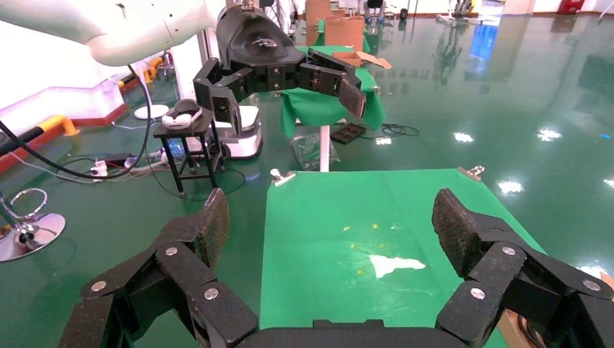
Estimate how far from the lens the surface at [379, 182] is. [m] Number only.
0.875
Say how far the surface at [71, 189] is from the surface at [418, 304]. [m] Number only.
2.175
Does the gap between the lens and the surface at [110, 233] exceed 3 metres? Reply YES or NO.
NO.
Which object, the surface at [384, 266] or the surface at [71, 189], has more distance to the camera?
surface at [71, 189]
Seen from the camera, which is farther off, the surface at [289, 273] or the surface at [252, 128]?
surface at [252, 128]
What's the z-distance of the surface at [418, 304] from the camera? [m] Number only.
0.564
